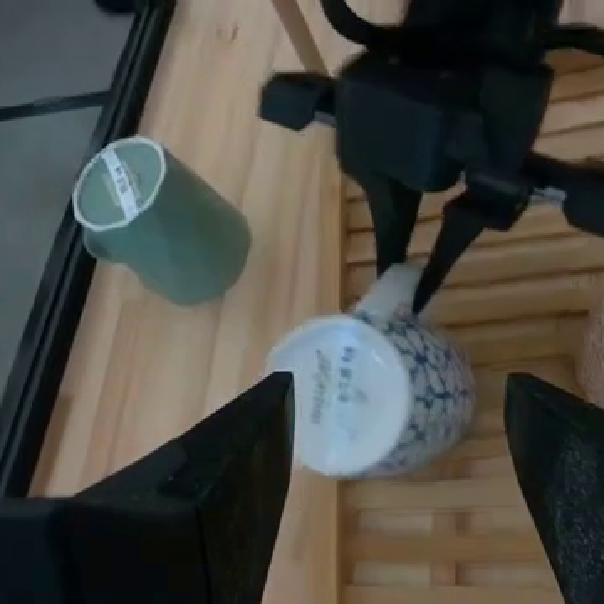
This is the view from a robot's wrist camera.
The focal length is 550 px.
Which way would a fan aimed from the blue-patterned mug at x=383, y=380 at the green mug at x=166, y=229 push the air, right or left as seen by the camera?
left
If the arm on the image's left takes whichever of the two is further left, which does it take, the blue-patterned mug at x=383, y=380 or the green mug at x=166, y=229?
the green mug
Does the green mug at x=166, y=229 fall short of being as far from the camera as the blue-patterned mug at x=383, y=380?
no
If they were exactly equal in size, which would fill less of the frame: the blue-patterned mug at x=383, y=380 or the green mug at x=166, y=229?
the green mug
